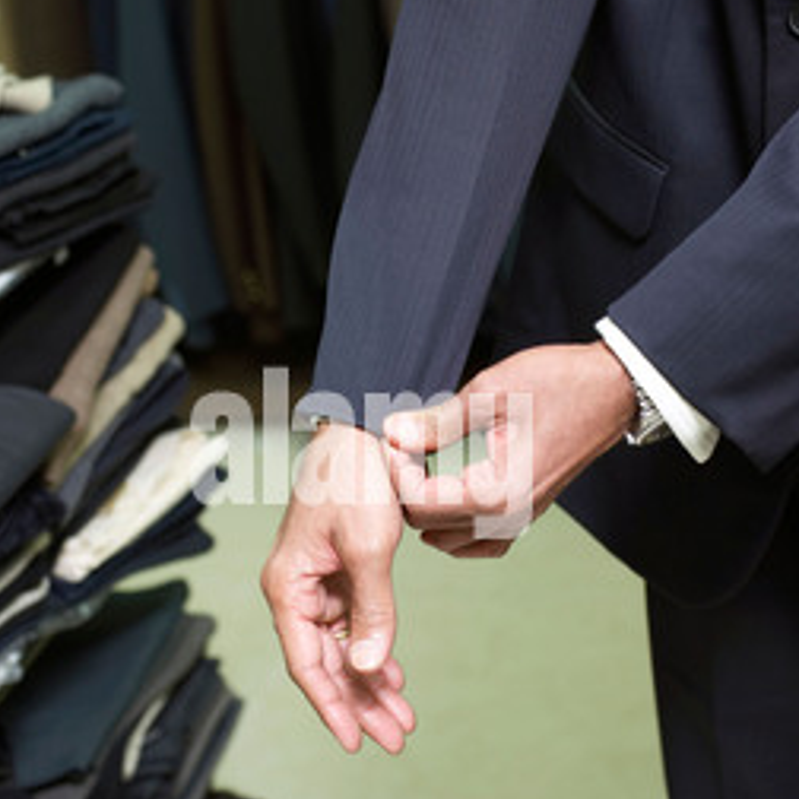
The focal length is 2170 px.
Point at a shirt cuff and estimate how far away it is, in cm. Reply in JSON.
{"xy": [664, 397], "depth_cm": 116.0}
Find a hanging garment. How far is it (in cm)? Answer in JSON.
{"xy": [163, 103], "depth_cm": 317.1}
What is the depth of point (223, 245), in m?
3.277
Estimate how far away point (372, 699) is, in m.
1.202
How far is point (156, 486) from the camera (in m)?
1.820
